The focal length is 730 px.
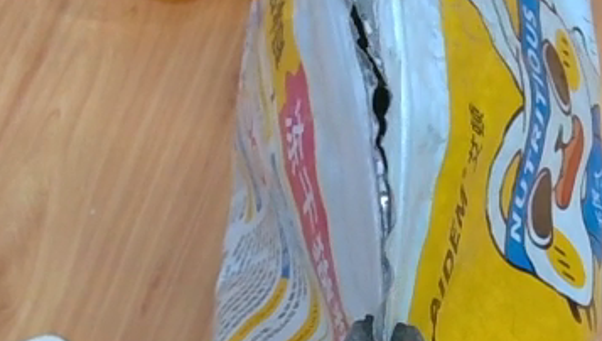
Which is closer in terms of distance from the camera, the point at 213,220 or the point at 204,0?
the point at 213,220

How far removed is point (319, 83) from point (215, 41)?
14.08 inches

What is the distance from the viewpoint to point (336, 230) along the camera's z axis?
0.158 metres

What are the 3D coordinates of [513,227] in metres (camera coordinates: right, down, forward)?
(0.058, 0.015, 0.195)

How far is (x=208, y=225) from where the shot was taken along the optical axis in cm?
46.6

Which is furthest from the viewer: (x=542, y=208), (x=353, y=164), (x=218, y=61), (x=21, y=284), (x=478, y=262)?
(x=218, y=61)

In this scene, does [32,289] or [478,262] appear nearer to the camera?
[478,262]

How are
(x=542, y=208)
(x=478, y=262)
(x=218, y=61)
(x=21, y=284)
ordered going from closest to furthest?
(x=478, y=262) < (x=542, y=208) < (x=21, y=284) < (x=218, y=61)

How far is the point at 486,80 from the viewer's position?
187mm

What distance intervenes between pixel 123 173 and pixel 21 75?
0.111 meters

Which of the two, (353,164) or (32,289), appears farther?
(32,289)

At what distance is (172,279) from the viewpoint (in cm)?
45.7

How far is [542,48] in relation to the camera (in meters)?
0.224

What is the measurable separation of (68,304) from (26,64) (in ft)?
0.583

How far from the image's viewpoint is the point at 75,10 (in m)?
0.549

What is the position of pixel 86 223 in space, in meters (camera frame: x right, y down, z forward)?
(-0.135, 0.035, 0.483)

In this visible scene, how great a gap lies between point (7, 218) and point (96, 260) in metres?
0.071

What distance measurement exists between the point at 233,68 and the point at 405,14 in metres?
0.348

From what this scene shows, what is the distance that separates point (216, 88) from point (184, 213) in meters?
0.088

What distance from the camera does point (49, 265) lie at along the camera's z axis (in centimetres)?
47.7

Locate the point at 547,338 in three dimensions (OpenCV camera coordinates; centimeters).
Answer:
(7.0, 4.7, 19.7)

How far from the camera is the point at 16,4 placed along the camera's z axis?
56.1 centimetres

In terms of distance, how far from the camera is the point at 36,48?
0.544m
